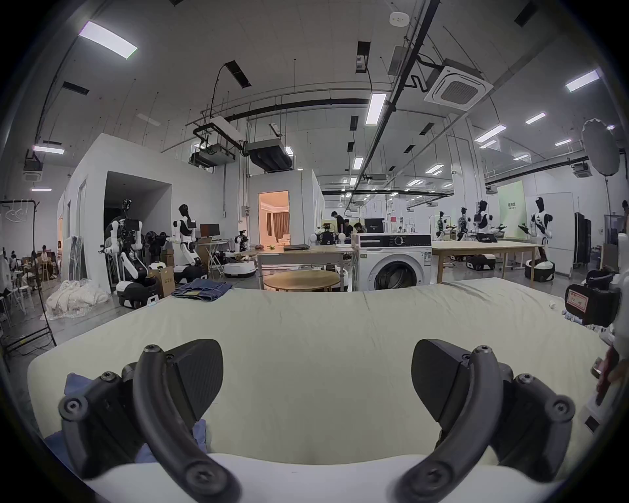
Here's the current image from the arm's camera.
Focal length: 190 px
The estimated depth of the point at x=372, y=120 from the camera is 343 cm.
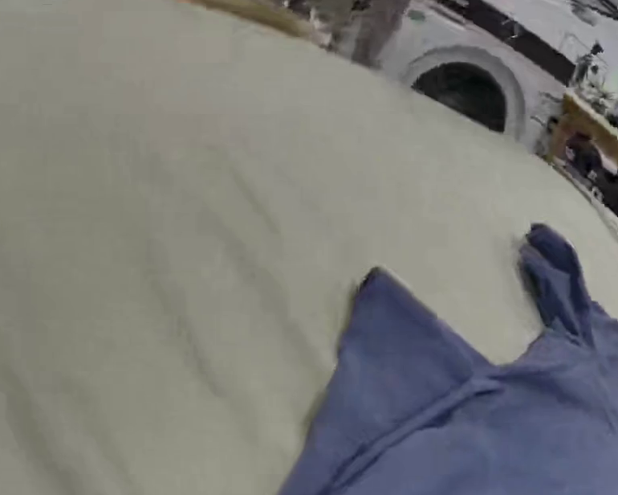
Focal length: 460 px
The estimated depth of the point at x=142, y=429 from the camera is 18 cm.
